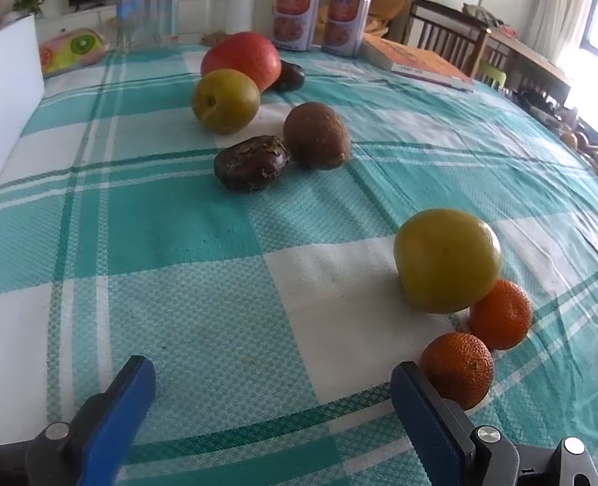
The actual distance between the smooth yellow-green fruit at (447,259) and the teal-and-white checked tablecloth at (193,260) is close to 0.11 m.
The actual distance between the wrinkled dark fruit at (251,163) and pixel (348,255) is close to 0.07 m.
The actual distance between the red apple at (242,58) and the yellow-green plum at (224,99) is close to 0.06 m.
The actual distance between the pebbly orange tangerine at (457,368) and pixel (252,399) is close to 0.08 m.
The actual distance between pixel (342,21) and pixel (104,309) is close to 0.52 m.
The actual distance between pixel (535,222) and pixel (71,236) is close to 0.35 m.
